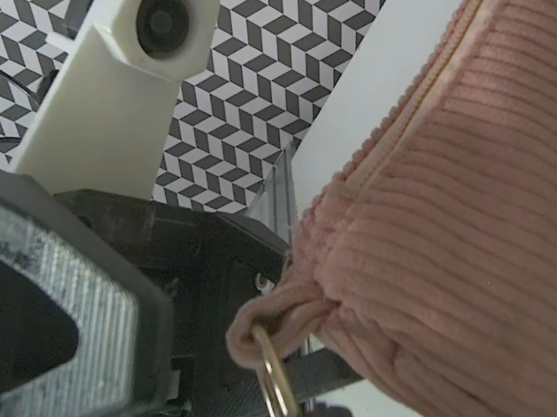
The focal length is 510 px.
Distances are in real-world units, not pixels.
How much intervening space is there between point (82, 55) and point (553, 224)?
12.6 cm

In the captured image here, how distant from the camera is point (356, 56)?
501 millimetres

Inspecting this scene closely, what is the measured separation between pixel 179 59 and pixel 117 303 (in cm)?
8.5

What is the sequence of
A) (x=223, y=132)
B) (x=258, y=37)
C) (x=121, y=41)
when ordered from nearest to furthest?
(x=121, y=41) → (x=258, y=37) → (x=223, y=132)

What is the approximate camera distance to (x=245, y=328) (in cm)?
10.2

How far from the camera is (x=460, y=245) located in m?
0.100

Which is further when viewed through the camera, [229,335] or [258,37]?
[258,37]

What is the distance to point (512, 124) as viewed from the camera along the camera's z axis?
0.103 m

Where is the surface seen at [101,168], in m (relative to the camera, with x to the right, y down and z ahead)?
(-0.054, -0.012, 0.153)

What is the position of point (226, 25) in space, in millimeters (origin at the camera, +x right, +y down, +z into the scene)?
(-57, -191, 540)

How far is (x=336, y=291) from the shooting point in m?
0.100

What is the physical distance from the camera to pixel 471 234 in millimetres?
100

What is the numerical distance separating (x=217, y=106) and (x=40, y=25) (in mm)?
222

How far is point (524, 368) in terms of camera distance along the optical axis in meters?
0.100

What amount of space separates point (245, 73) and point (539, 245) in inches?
19.95

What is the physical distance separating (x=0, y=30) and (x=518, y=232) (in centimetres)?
60.9

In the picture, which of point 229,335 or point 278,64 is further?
point 278,64

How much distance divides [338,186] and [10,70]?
1.968 feet

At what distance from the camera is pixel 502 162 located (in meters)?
0.102

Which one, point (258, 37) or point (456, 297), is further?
point (258, 37)

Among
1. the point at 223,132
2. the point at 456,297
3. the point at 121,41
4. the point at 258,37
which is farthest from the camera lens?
the point at 223,132

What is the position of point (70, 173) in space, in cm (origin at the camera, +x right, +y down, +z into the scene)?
(-6.1, -1.0, 14.6)

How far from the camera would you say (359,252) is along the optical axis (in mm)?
100
